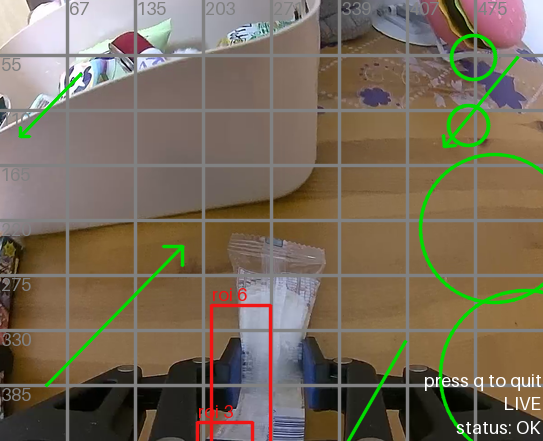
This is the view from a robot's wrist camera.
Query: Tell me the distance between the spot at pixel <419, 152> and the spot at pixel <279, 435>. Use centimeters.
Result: 18.6
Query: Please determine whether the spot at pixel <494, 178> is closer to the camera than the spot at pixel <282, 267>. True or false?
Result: false
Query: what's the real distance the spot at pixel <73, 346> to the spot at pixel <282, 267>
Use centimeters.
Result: 14.4
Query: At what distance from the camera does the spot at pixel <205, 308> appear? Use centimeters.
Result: 18.0
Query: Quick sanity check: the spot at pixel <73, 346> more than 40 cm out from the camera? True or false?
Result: false
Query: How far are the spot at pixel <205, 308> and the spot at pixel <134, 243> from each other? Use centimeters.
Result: 6.8
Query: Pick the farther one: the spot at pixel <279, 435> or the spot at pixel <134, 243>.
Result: spot at pixel <134, 243>
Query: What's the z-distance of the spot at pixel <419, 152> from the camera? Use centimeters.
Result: 21.0
